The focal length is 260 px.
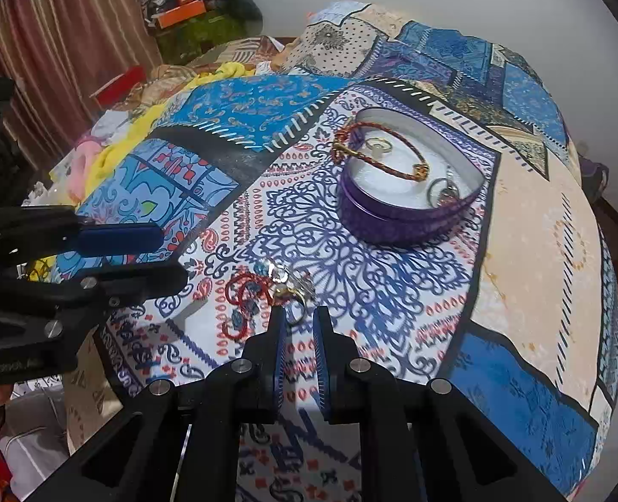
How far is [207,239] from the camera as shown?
0.165 meters

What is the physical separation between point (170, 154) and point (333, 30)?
0.561 metres

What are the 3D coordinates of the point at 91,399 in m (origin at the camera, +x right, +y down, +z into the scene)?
(-0.115, 0.081, 0.087)

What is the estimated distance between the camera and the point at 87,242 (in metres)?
0.103

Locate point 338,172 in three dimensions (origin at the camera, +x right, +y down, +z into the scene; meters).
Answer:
(0.021, -0.055, 0.181)

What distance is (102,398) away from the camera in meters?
0.089

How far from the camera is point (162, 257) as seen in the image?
0.520 feet

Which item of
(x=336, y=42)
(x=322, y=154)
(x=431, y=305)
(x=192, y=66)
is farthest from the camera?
(x=192, y=66)

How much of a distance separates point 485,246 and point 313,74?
48.9 cm

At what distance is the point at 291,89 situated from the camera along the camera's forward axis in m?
0.266

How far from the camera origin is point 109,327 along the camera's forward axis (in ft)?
0.394

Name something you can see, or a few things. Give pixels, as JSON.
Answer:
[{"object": "gold ring", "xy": [297, 309]}]

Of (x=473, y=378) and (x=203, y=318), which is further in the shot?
(x=203, y=318)

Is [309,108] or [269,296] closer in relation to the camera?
[269,296]

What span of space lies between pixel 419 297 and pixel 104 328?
0.184 m

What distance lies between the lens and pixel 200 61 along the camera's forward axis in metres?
0.888

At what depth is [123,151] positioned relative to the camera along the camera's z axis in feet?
1.176

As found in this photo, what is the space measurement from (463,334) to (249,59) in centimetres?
110.2
